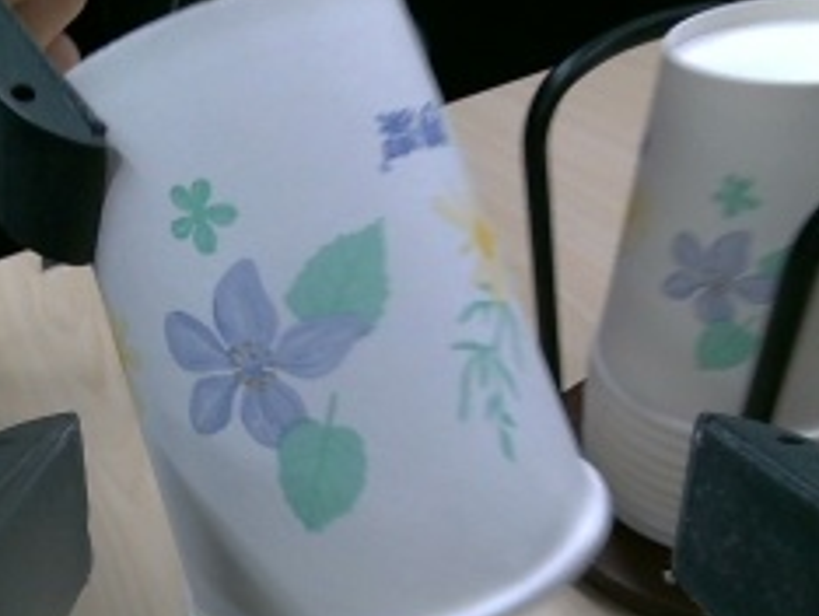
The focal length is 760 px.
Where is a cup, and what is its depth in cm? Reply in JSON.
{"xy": [383, 495], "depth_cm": 9.7}
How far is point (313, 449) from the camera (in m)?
0.097
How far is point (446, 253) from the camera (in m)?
0.099
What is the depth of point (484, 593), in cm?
9.9
